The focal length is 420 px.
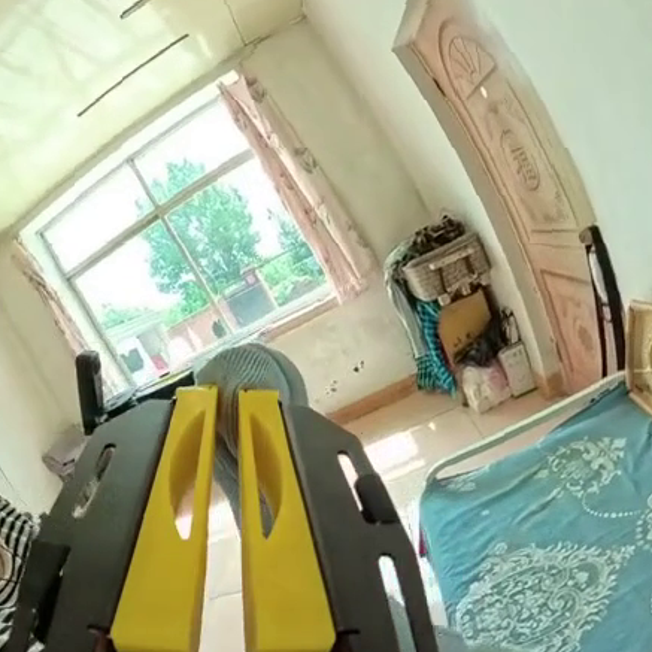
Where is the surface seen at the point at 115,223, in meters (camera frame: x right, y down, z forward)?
(-1.985, -1.071, 3.674)

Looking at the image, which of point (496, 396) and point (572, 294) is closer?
point (572, 294)

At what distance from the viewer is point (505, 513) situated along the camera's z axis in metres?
1.097

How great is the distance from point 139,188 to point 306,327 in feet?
6.751

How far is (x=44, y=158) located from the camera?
2.976 meters

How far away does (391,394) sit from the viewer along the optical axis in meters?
3.637

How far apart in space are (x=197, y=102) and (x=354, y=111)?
1.360 m

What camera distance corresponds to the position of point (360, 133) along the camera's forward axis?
3312 mm

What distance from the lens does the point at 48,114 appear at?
250.2 centimetres

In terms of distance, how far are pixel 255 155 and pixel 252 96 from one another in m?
0.535

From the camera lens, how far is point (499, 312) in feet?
9.164

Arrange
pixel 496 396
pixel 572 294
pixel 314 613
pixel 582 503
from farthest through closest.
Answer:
pixel 496 396 > pixel 572 294 > pixel 582 503 > pixel 314 613

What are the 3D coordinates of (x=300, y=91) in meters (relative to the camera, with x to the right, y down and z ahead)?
(-0.121, -1.932, 3.224)

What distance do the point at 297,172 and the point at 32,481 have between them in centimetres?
368.3

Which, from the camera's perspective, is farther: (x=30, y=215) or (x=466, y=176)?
(x=30, y=215)

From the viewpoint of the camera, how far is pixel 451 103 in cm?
205.9

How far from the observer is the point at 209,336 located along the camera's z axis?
12.607ft

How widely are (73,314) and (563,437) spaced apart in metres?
4.204

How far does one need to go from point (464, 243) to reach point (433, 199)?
27.46 inches

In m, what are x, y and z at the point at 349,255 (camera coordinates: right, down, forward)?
(0.200, -0.563, 3.395)

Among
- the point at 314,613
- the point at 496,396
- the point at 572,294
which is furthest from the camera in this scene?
the point at 496,396

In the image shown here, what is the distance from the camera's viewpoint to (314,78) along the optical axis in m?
3.205

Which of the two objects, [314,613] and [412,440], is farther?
[412,440]
